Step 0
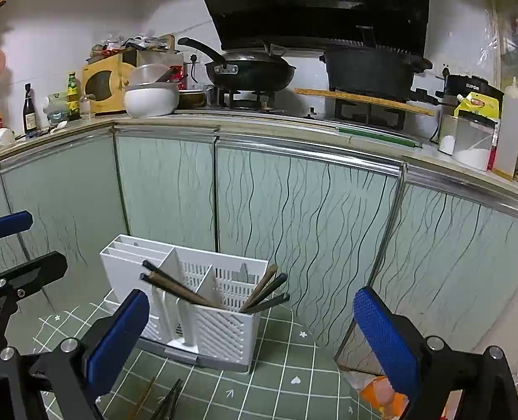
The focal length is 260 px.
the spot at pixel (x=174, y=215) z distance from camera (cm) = 79.3
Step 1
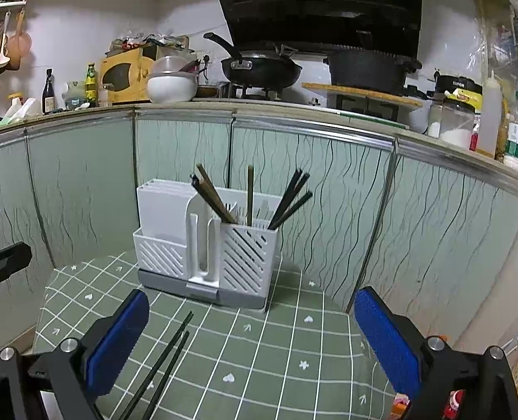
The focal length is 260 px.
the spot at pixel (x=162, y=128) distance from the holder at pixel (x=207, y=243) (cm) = 62.5
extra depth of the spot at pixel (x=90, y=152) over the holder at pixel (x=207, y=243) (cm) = 36.7
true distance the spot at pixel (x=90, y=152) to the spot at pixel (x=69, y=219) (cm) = 24.9
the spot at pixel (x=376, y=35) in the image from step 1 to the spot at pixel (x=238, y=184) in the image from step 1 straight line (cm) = 86.2
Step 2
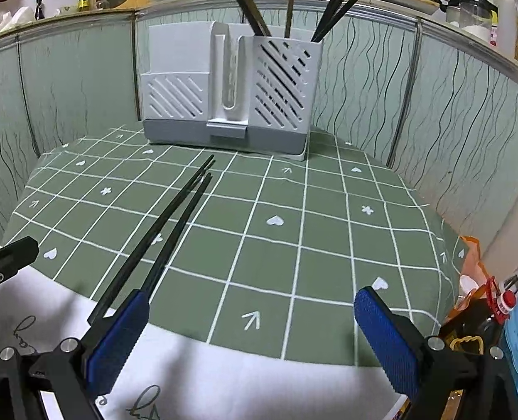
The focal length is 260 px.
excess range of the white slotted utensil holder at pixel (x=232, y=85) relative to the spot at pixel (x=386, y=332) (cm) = 22.4
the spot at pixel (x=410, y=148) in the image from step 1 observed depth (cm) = 51.1
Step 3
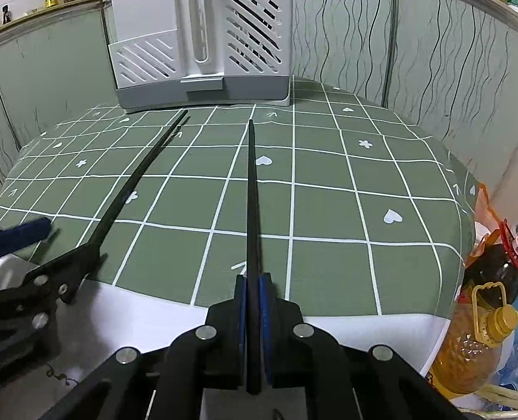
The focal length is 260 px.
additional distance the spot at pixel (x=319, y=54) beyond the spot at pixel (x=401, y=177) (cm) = 33.3
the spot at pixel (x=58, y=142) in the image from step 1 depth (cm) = 60.9
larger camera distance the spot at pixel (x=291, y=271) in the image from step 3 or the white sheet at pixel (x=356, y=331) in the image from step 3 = spot at pixel (x=291, y=271) in the image from step 3
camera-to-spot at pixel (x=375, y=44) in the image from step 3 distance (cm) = 45.6
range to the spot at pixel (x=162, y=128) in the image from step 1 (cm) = 82.4
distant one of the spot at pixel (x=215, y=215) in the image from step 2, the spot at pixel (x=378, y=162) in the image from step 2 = spot at pixel (x=378, y=162) in the image from step 2
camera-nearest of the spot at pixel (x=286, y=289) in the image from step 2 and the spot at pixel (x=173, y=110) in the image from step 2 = spot at pixel (x=286, y=289) in the image from step 2
